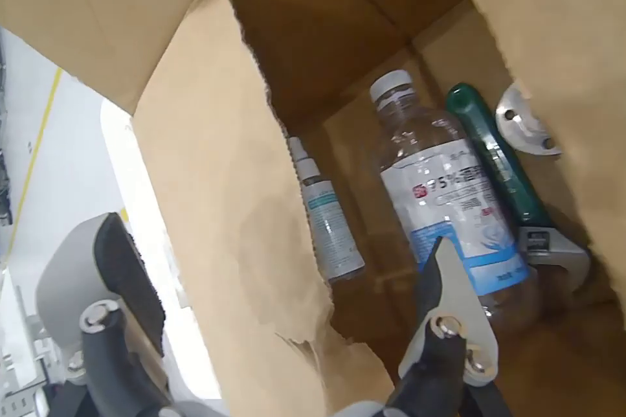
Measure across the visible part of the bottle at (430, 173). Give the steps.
Real size ~ 18.7 cm
Edge pixels: (384, 75), (505, 333)
Size in pixels = sqrt((505 - 384)**2 + (333 - 75)**2) = 285 px
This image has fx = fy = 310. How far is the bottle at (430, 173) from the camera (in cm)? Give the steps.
Depth = focal length * real size / size in pixels = 310 * 18.7 / 285 = 20.3 cm
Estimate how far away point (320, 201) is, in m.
0.300
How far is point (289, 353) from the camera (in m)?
0.142
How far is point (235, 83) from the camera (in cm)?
14.1
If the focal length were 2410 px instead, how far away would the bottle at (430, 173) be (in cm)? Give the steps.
Depth = focal length * real size / size in pixels = 2410 * 18.7 / 285 = 158.1 cm
